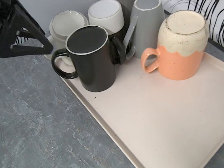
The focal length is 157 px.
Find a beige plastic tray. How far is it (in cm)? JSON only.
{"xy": [190, 125], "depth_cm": 27.8}
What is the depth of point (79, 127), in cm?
30.8
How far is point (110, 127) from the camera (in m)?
0.296
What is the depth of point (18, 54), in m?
0.234
